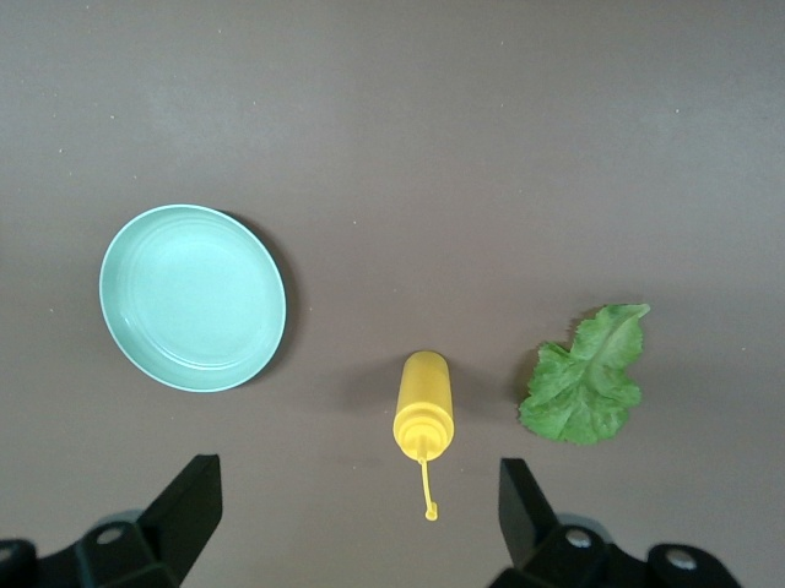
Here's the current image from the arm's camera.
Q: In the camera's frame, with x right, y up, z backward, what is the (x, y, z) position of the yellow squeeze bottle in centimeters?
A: (1.9, -8.9, -31.9)
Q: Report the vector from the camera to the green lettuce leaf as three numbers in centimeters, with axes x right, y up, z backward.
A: (19.1, -9.9, -48.5)
